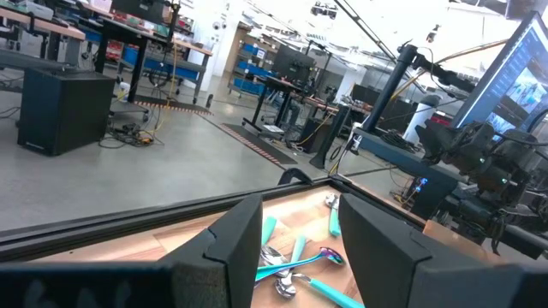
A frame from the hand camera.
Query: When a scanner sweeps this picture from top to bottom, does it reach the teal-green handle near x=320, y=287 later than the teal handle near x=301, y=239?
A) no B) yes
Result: B)
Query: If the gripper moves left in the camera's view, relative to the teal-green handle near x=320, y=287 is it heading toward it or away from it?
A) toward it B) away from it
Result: B)
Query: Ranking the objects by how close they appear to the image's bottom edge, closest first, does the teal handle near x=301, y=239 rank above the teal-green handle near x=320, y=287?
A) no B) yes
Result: A)
